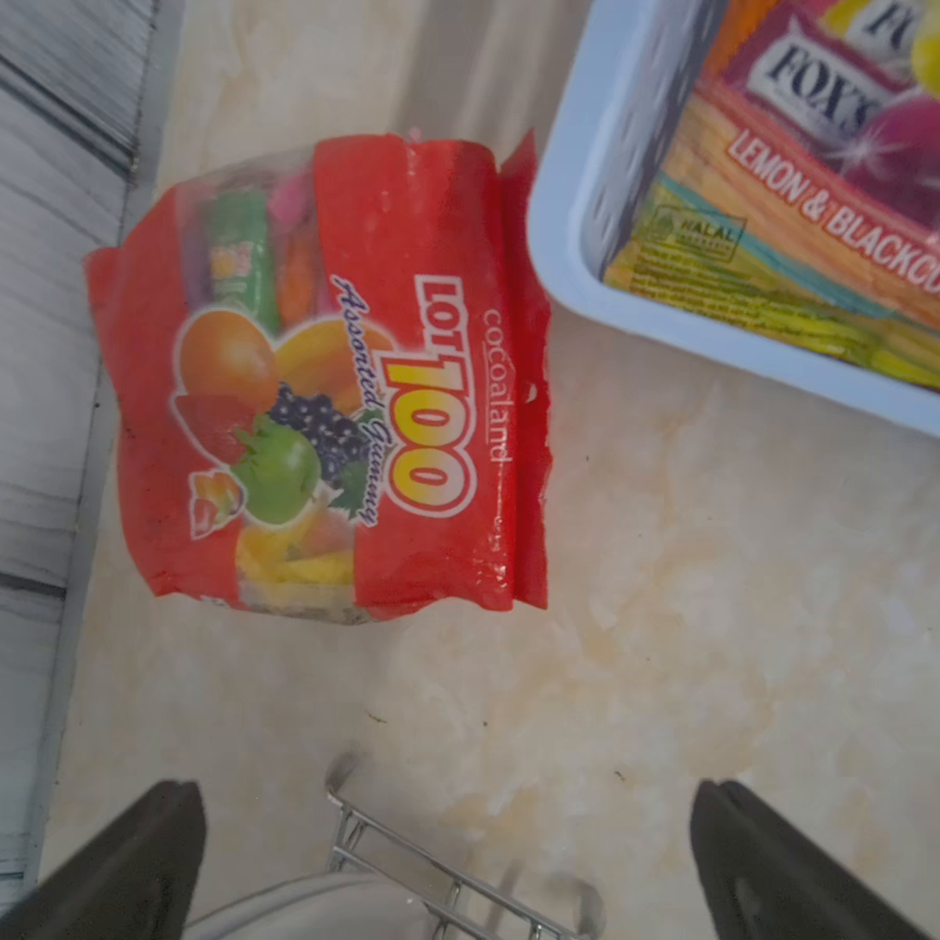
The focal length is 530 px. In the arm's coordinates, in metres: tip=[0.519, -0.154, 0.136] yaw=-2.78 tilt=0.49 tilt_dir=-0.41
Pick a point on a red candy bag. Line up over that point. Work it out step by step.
Red candy bag: pixel (321, 305)
Going straight down, the gripper lands at: (538, 595)
Gap right in the image ≈ -0.056 m
Gap up in the image ≈ 0.095 m
Image right, in the arm's axes = (cos(yaw), sin(yaw)) = (cos(-2.78), sin(-2.78)) = (-0.935, -0.354)
Image up, in the arm's axes = (-sin(yaw), cos(yaw)) = (0.354, -0.935)
Move = gap right · image right + gap up · image up = -0.056 · (-0.935, -0.354) + 0.095 · (0.354, -0.935) = (0.086, -0.069) m
Goal = tip + move = (0.519, -0.154) + (0.086, -0.069) = (0.605, -0.223) m
Distance to move = √(0.086² + (-0.069)²) = 0.110 m
Lined up before the move (within 0.02 m)? 0.110 ≥ 0.02, so no
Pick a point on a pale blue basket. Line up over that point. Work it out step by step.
Pale blue basket: pixel (645, 41)
Going straight down, the gripper lands at: (538, 595)
Gap right in the image ≈ 0.030 m
Gap up in the image ≈ 0.130 m
Image right, in the arm's axes = (cos(yaw), sin(yaw)) = (cos(-2.78), sin(-2.78)) = (-0.935, -0.354)
Image up, in the arm's axes = (-sin(yaw), cos(yaw)) = (0.354, -0.935)
Move = gap right · image right + gap up · image up = 0.030 · (-0.935, -0.354) + 0.130 · (0.354, -0.935) = (0.018, -0.132) m
Goal = tip + move = (0.519, -0.154) + (0.018, -0.132) = (0.537, -0.286) m
Distance to move = √(0.018² + (-0.132)²) = 0.133 m
Lined up before the move (within 0.02 m)? 0.133 ≥ 0.02, so no
